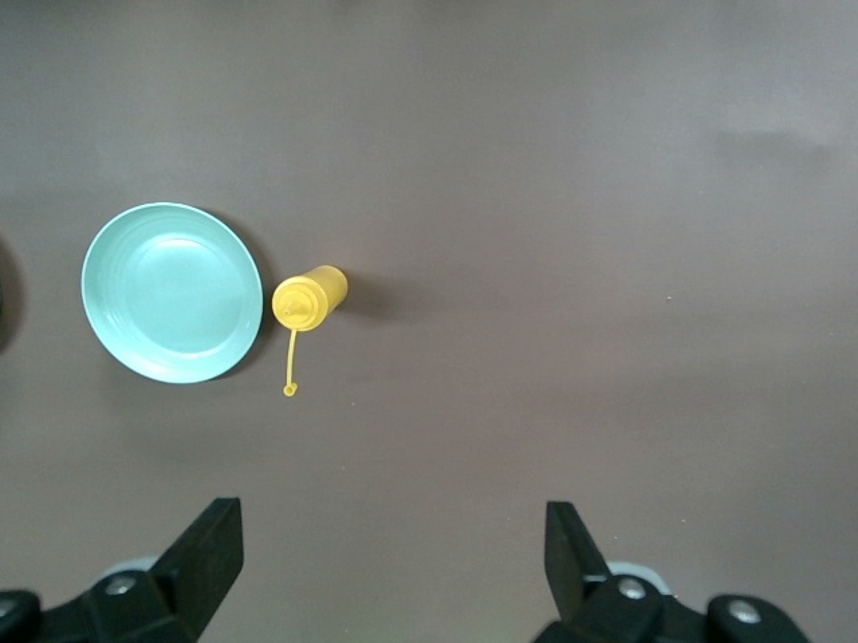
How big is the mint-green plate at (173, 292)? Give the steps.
True span ≈ 19.8 cm
Edges: (81, 293), (262, 293)
Span in the image = 262 - 81 = 181 px
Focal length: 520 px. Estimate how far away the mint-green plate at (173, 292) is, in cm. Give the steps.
Distance from the camera = focal length · true span / span in the image = 520 · 19.8 / 181 = 56.9 cm
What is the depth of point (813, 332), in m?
0.589
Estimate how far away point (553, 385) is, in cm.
60.4
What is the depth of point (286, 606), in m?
0.668
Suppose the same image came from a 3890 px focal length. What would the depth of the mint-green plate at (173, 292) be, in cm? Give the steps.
Distance from the camera = focal length · true span / span in the image = 3890 · 19.8 / 181 = 425.5 cm
